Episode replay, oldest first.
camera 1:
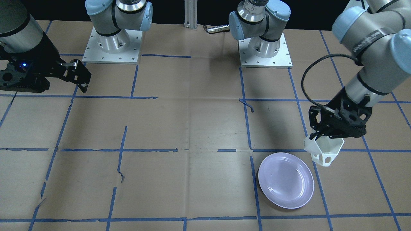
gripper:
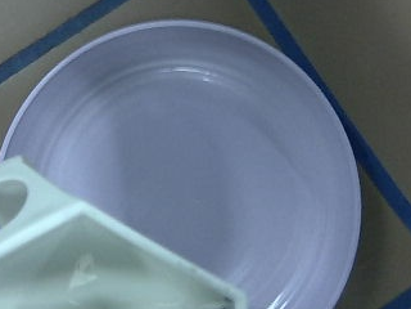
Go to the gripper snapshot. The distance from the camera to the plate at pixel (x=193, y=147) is 34.2 cm.
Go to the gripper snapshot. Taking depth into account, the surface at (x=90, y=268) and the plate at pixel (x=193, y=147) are 15.4 cm apart.
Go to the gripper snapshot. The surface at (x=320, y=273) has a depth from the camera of 32.8 cm.
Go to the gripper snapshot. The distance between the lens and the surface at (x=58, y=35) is 34.9 cm.
